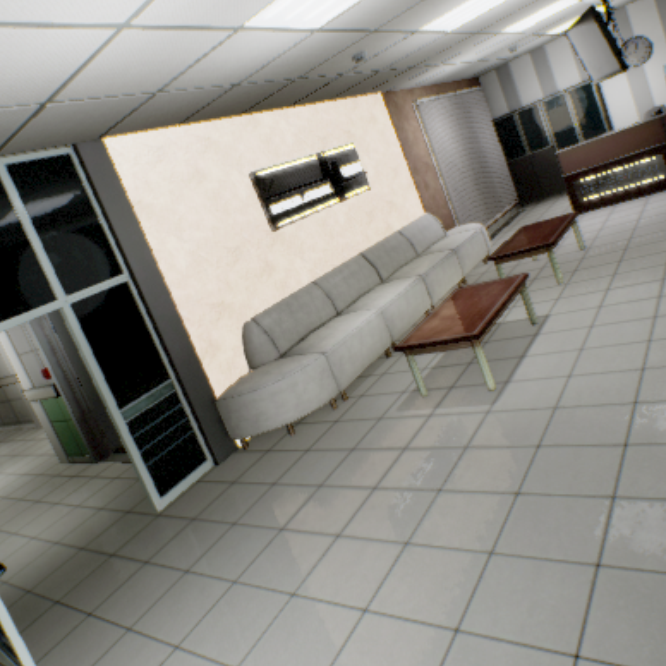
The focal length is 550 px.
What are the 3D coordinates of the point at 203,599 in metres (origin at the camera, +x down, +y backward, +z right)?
(1.64, -3.47, -0.82)

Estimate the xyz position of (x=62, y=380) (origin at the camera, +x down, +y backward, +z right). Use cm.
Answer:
(58, -664, -339)

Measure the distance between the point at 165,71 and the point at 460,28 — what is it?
440 cm

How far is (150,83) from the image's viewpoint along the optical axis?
12.8 feet

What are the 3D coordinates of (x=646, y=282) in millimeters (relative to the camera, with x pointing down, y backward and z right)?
(-539, -5822, 3127)

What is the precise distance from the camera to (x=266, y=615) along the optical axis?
314cm

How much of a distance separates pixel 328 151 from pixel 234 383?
3852mm

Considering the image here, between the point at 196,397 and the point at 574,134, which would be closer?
the point at 196,397

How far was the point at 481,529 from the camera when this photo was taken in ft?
10.5

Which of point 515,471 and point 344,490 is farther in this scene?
point 344,490

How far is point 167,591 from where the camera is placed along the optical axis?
369cm

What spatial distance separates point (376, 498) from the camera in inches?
152

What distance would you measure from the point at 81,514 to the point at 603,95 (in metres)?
12.8

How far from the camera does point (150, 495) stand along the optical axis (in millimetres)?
4845

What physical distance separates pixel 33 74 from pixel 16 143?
1.25m

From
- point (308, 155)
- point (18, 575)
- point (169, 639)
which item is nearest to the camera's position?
point (169, 639)

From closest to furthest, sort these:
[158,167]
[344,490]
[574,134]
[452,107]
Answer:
[344,490]
[158,167]
[452,107]
[574,134]

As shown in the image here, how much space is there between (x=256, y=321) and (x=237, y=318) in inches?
8.3

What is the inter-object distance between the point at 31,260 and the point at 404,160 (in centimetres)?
684

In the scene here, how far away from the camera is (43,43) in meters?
2.65

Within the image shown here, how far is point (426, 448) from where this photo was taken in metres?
4.25

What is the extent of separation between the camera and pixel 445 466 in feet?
12.9
